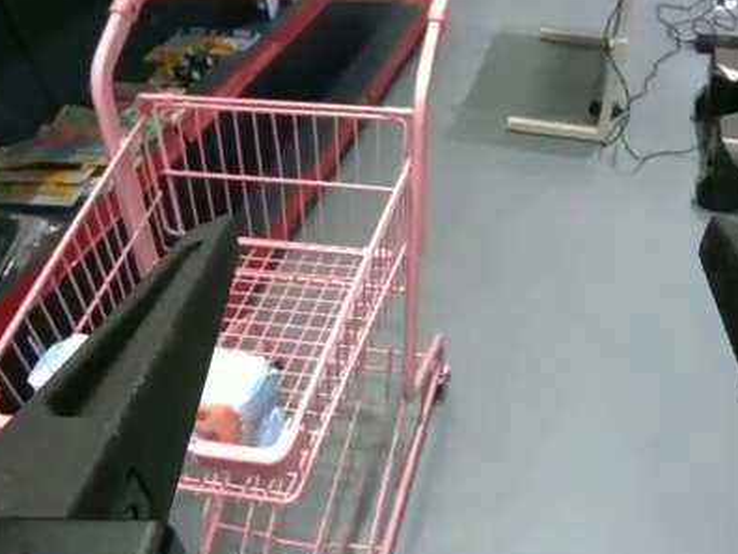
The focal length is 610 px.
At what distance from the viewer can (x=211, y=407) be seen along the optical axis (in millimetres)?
569

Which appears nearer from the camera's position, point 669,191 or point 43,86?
point 43,86

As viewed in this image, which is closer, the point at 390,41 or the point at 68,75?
the point at 68,75

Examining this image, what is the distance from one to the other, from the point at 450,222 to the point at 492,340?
0.37m

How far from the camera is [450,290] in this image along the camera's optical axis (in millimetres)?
1420

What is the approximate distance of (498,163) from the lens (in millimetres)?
1712

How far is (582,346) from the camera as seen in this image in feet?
4.26

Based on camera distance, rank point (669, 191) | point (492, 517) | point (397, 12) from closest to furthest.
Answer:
point (492, 517)
point (669, 191)
point (397, 12)

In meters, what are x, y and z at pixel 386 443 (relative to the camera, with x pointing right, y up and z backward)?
(0.038, -0.341, -1.256)

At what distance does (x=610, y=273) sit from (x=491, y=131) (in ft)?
2.02

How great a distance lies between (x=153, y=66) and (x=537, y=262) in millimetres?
1002

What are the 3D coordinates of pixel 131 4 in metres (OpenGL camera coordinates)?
(-0.303, 0.350, -0.793)

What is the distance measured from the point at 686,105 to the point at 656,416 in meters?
1.18

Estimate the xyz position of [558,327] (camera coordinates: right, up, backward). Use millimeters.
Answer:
(425, -114, -1335)

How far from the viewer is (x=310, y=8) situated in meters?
1.53

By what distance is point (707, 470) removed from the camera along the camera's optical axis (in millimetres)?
1102

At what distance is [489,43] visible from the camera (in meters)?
2.15

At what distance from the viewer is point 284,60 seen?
166.4cm

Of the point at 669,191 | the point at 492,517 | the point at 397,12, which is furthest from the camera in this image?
the point at 397,12

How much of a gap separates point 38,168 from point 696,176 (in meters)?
1.60

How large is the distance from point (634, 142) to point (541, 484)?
3.684ft

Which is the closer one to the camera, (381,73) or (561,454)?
(561,454)

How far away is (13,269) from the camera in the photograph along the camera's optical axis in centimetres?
97.0
